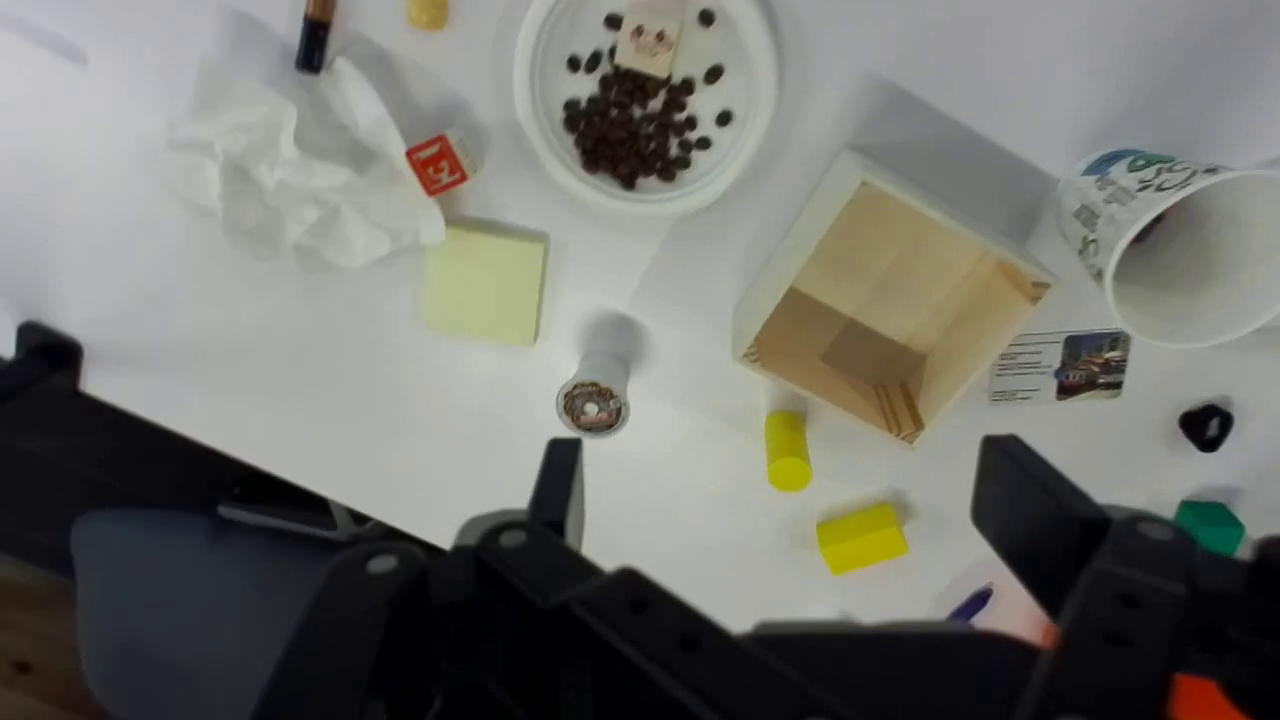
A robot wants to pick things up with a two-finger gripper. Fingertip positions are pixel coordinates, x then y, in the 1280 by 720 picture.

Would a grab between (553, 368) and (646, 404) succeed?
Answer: Yes

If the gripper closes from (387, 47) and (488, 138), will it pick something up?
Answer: No

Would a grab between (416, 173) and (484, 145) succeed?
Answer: Yes

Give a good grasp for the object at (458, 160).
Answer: [[398, 117], [499, 197]]

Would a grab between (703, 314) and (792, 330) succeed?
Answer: Yes

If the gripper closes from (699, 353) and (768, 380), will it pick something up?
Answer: No

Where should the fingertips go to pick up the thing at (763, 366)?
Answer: [[915, 349], [979, 391]]

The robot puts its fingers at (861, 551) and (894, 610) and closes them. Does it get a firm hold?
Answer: No

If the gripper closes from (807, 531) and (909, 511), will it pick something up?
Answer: Yes

